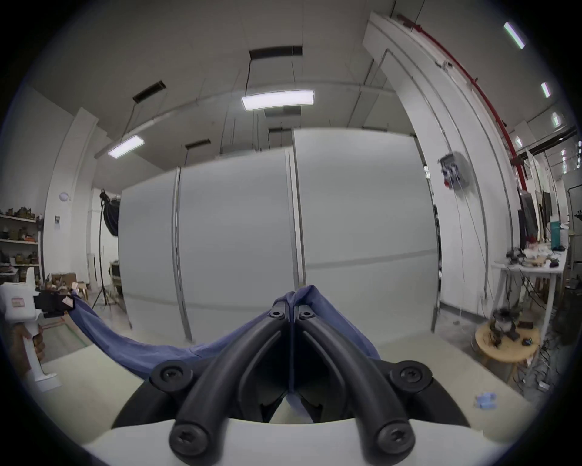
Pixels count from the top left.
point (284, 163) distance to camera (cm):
123
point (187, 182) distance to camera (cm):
127
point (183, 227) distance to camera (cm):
124
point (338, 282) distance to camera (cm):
113
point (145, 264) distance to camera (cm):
123
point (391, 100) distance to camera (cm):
376
